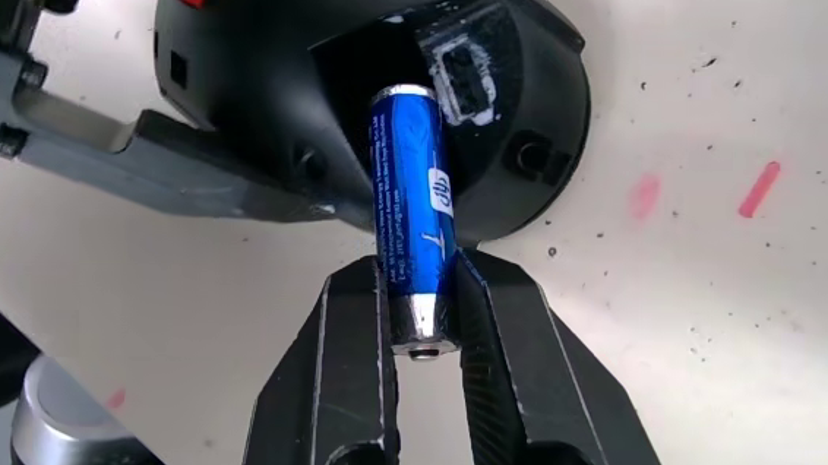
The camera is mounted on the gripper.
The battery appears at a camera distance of 10 centimetres.
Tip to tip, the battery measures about 5 centimetres.
